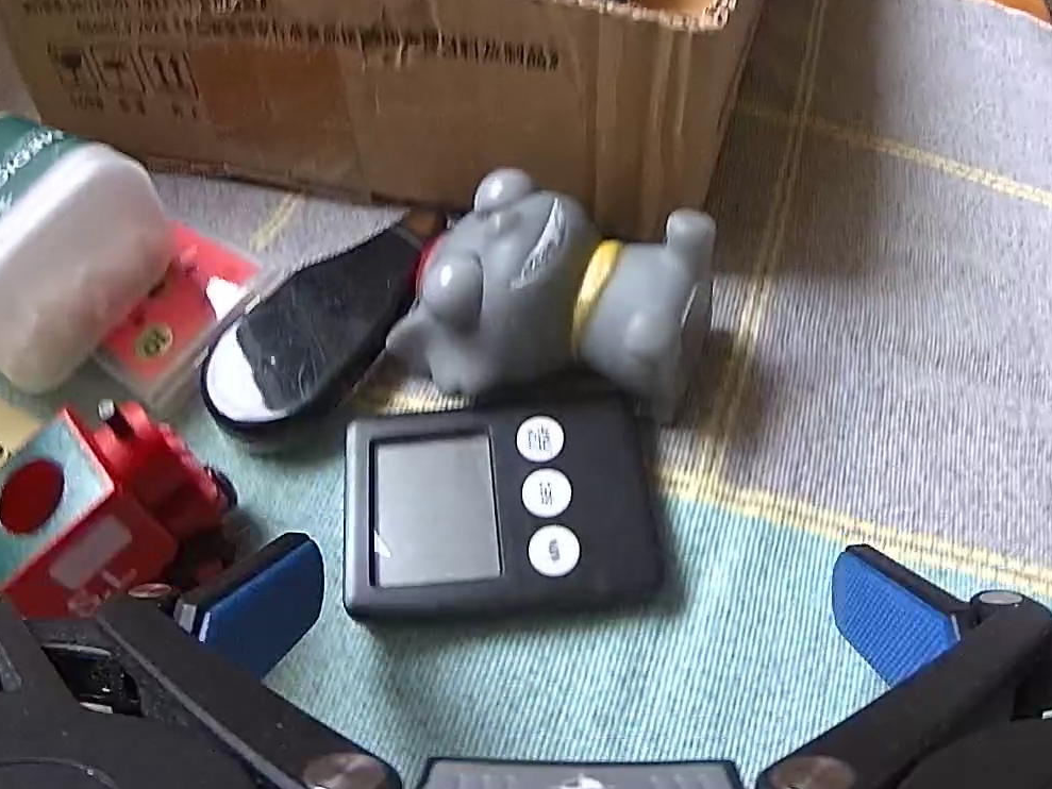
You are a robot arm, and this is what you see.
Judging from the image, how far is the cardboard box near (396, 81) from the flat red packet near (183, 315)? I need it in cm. 8.6 cm
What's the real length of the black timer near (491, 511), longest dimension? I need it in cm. 6.9 cm
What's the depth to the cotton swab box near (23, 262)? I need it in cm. 15.8 cm
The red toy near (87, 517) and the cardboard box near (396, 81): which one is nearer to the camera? the red toy
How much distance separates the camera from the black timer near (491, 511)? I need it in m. 0.171 m
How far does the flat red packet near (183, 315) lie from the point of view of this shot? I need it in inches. 7.8 in
